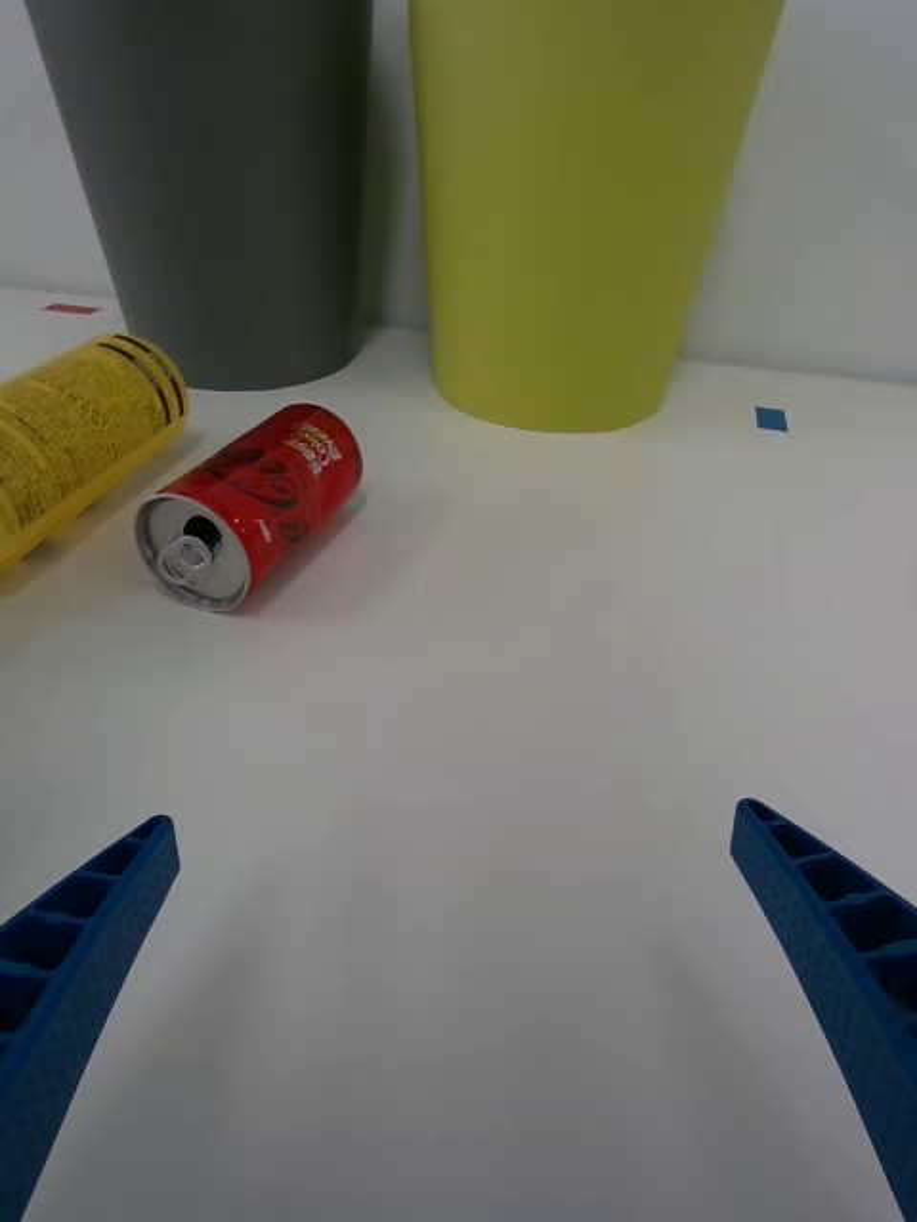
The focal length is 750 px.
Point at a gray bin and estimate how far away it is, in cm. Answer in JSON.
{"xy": [213, 180], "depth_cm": 40.9}
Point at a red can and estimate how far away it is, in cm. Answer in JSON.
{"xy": [251, 501], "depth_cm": 29.1}
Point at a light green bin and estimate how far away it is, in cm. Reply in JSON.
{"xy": [574, 191], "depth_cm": 37.0}
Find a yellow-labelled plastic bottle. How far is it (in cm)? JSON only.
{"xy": [77, 442], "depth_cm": 32.9}
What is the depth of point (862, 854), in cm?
22.6
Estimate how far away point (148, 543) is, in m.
0.304
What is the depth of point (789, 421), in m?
0.495
